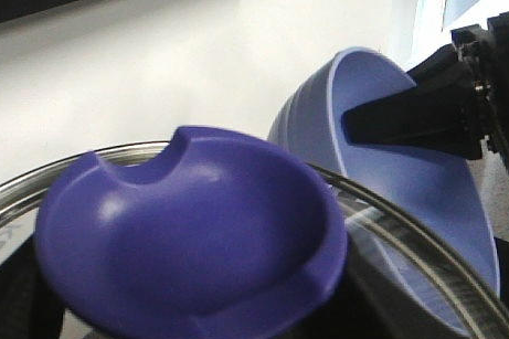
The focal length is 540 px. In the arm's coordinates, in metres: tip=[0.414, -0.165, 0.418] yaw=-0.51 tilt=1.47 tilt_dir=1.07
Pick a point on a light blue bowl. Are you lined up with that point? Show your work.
Light blue bowl: pixel (430, 182)
Where the gripper would land if lowered straight down: (187, 265)
Error right in the image ≈ 0.131 m
Error up in the image ≈ 0.172 m
Image right, in the arm's axes = (cos(yaw), sin(yaw)) = (cos(-0.51), sin(-0.51)) = (0.873, -0.488)
Image up, in the arm's axes = (-sin(yaw), cos(yaw)) = (0.488, 0.873)
Move = error right × image right + error up × image up = 0.131 × (0.873, -0.488) + 0.172 × (0.488, 0.873) = (0.198, 0.086) m
Goal = tip + move = (0.414, -0.165) + (0.198, 0.086) = (0.612, -0.079) m
Length of the move = √(0.198² + 0.086²) = 0.216 m
Lined up (within 0.02 m)? 0.216 ≥ 0.02, so no
